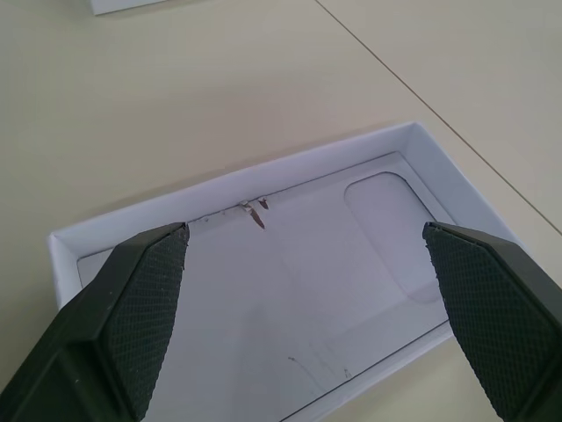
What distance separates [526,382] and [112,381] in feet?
0.239

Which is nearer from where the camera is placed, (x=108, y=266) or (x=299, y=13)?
(x=108, y=266)

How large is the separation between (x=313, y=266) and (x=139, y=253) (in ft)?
0.321

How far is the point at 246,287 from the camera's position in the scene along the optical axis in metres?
0.149

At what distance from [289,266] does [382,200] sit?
66mm

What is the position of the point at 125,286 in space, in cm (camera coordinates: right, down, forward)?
(-2.8, 1.4, 6.4)

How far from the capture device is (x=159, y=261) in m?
0.079

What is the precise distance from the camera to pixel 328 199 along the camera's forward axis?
179 mm

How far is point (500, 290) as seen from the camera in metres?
0.068

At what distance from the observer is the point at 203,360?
5.13 inches

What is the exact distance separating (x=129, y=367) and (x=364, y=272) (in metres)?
0.119

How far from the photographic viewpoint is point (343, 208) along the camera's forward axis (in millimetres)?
177

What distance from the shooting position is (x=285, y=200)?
174 millimetres

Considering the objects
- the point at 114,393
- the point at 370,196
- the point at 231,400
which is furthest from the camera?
the point at 370,196

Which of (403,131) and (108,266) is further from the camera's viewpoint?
(403,131)

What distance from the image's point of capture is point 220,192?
15.9 centimetres

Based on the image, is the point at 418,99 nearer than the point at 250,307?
No

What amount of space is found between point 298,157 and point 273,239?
0.042 metres

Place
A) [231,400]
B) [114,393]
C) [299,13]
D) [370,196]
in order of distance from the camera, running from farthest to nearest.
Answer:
[299,13] > [370,196] > [231,400] > [114,393]

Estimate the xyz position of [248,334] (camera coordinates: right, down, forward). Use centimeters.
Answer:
(-1.1, 5.0, 13.9)

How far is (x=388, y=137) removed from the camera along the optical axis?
0.191m

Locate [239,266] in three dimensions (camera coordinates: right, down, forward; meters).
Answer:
(-0.016, 0.025, 0.153)

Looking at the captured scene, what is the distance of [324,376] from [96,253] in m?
0.108
